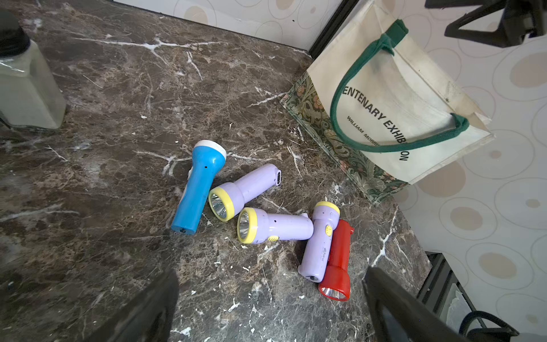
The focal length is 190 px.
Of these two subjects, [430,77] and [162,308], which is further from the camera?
[430,77]

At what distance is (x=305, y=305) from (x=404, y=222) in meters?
0.382

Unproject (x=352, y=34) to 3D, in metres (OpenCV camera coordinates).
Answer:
(0.142, -0.220, 0.330)

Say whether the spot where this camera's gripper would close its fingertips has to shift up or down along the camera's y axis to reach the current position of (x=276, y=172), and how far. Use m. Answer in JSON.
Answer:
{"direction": "up", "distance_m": 0.047}

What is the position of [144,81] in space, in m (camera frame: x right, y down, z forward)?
(-0.206, -0.136, 0.310)

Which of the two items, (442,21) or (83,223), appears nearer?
(83,223)

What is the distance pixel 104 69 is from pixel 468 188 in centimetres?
78.2

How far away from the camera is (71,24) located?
291 millimetres

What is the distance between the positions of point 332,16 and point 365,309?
76.0cm

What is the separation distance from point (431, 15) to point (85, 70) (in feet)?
2.374

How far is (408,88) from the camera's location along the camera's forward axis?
0.289m

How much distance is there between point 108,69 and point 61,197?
7.52 inches

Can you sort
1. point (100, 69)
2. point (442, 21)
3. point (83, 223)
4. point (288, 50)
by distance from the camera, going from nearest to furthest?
point (83, 223)
point (100, 69)
point (442, 21)
point (288, 50)

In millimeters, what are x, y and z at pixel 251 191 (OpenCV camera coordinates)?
(-28, 29, 282)

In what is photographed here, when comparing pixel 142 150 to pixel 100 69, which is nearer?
pixel 142 150

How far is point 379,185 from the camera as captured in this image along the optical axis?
44.7 centimetres

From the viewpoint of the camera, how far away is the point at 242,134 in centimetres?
36.6

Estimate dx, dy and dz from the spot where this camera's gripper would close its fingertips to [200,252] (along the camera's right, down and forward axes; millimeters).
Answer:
(-91, 48, 152)

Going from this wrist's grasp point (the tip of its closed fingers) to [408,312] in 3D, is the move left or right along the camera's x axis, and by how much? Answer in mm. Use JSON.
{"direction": "right", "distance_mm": 48}

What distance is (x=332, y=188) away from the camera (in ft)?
1.396

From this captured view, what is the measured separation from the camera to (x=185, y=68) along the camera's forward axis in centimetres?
36.4

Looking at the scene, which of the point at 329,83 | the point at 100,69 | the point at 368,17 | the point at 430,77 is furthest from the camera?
the point at 430,77

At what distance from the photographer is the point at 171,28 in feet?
1.282

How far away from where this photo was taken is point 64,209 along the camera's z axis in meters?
0.202

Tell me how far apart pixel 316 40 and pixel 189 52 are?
0.493 m

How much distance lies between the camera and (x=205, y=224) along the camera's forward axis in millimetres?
265

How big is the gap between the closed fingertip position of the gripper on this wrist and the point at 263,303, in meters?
0.202
